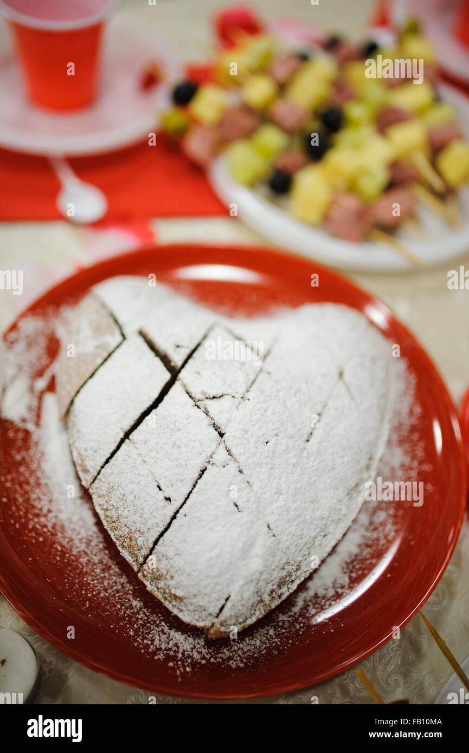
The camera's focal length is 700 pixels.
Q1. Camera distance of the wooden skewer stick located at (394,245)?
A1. Around 53.8 centimeters.

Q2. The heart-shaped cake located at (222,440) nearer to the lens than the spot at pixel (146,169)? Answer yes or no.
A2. Yes

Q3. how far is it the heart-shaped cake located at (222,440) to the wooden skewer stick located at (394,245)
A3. About 23.2 centimeters, straight-line.

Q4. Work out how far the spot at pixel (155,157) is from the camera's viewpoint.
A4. About 58.1 centimeters.

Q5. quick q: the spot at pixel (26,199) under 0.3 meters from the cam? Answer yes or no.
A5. No

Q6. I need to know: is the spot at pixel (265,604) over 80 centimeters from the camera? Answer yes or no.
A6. No

